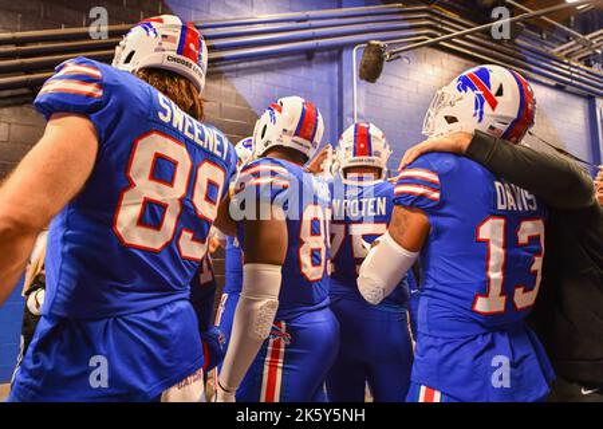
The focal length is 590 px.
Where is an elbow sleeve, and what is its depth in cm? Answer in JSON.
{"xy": [383, 270], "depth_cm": 189.6}
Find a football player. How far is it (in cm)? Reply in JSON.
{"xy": [468, 251], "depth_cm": 176.6}
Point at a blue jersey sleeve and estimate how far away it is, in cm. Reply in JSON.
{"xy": [87, 94], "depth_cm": 133.4}
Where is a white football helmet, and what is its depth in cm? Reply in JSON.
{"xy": [483, 105], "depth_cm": 193.7}
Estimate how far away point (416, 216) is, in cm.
182.7
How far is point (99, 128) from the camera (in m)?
1.35
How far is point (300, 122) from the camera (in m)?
2.56
